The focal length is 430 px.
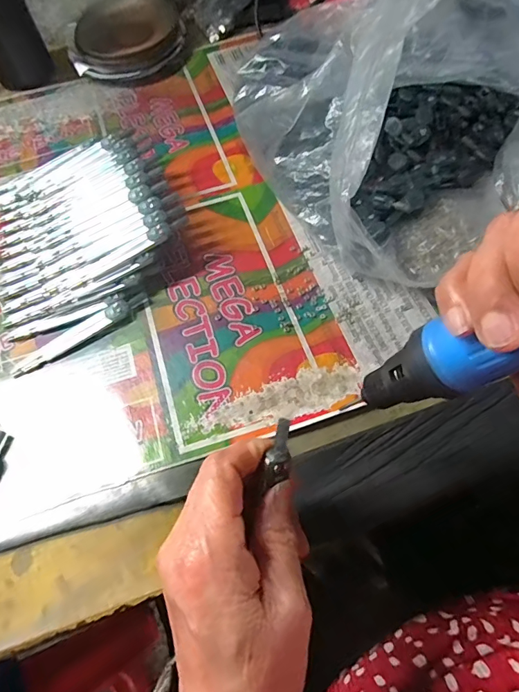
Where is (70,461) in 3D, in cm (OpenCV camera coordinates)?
(-12.7, 7.8, 28.5)

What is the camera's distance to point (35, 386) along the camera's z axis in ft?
1.033

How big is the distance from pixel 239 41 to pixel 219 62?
0.038m

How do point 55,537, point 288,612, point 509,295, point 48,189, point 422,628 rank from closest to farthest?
1. point 509,295
2. point 288,612
3. point 55,537
4. point 422,628
5. point 48,189

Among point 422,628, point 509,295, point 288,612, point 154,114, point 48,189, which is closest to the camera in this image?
point 509,295

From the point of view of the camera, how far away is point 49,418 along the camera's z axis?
30.3cm

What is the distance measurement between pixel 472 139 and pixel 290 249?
0.200 metres

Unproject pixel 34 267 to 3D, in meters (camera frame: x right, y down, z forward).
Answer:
(-0.184, -0.064, 0.352)

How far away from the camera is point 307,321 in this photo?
327mm

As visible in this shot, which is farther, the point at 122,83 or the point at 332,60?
the point at 122,83

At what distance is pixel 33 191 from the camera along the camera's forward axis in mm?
387

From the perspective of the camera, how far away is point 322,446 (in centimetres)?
28.0

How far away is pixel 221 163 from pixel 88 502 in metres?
0.319

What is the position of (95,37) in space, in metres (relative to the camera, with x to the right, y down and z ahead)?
(-0.184, -0.347, 0.489)

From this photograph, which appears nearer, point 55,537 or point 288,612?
point 288,612

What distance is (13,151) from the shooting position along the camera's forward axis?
440 millimetres

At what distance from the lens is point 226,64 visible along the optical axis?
1.620 ft

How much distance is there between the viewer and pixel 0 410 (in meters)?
0.306

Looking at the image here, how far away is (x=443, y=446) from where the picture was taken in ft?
0.897

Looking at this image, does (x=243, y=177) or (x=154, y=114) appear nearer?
(x=243, y=177)

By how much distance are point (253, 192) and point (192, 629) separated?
1.120 ft

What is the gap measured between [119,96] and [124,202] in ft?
0.671

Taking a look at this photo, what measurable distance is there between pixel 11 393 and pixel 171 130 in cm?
30.0
